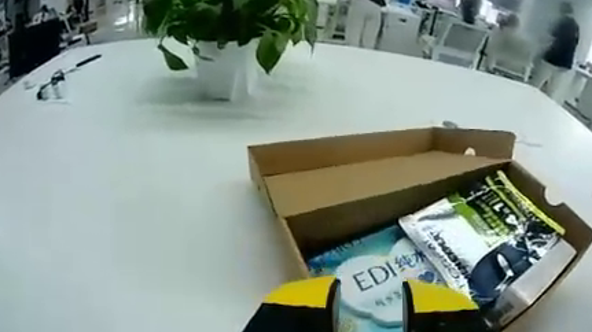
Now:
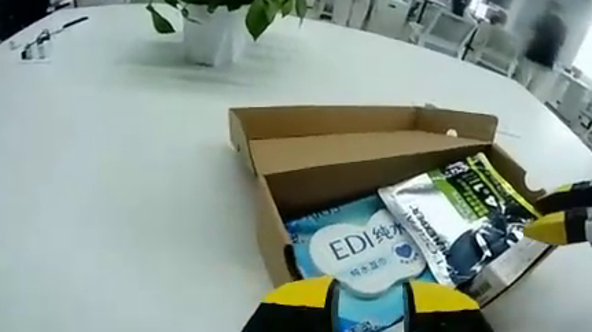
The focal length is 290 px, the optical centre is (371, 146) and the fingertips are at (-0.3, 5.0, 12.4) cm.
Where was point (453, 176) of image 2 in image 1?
[473, 198]
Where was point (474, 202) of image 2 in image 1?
[494, 222]
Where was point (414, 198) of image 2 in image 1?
[434, 224]
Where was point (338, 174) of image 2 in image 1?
[358, 207]
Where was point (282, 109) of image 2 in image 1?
[299, 142]
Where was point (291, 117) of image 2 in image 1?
[309, 150]
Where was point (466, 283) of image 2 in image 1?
[488, 304]
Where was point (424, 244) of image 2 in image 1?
[446, 269]
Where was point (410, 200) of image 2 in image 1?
[430, 227]
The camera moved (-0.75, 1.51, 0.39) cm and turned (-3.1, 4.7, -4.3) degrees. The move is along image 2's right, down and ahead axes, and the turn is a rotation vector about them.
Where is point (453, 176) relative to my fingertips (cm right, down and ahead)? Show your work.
Same point in image 1: (473, 198)
Lens distortion: too large to triangulate
Depth: about 30.8 cm
Right of the camera: about 9.0 cm
Down from the camera: about 3.2 cm
Offset = (right, down, depth) - fingertips = (9.0, 3.2, 30.8) - (-0.3, 5.0, 12.4) = (9.3, -1.8, 18.4) cm
Between the fingers? no
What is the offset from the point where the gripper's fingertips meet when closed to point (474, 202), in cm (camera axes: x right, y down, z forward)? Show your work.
Same point in image 1: (494, 222)
Lens distortion: too large to triangulate
Depth: about 28.6 cm
Right of the camera: about 10.7 cm
Down from the camera: about 5.8 cm
Offset = (right, down, depth) - fingertips = (10.7, 5.8, 28.6) - (-0.3, 5.0, 12.4) = (11.0, 0.8, 16.2) cm
Between the fingers? no
